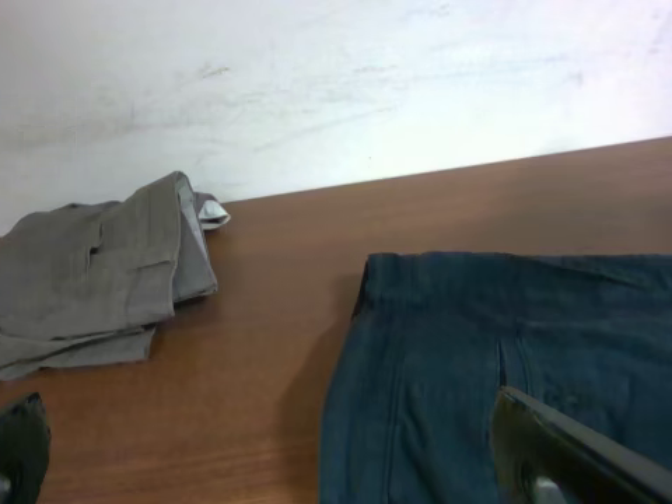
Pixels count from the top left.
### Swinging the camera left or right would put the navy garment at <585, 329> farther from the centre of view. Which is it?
left

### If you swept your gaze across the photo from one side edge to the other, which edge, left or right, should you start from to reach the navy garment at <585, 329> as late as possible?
left

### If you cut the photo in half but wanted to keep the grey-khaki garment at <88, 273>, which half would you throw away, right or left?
right

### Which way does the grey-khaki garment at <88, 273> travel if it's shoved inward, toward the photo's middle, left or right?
right

